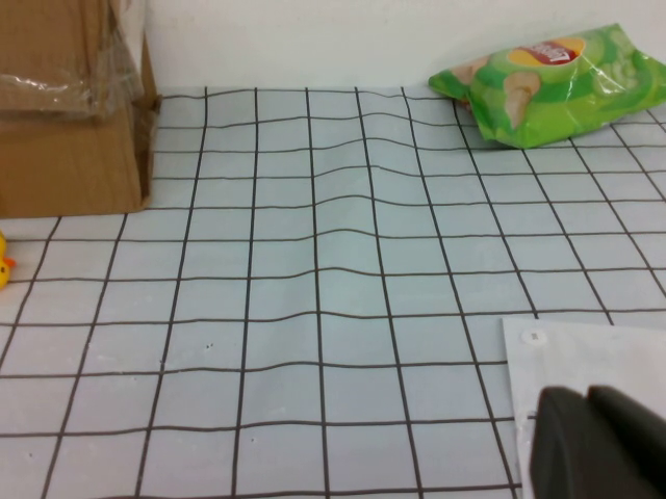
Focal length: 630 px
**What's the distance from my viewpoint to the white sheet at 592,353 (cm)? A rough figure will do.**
41 cm.

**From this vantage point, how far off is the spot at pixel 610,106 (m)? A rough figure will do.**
0.57 m.

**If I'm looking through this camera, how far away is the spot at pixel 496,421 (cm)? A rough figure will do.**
37 cm.

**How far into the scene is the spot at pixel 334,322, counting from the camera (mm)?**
411 mm.

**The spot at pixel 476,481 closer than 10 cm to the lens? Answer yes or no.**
No.

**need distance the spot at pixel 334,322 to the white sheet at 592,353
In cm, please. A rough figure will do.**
17 cm.

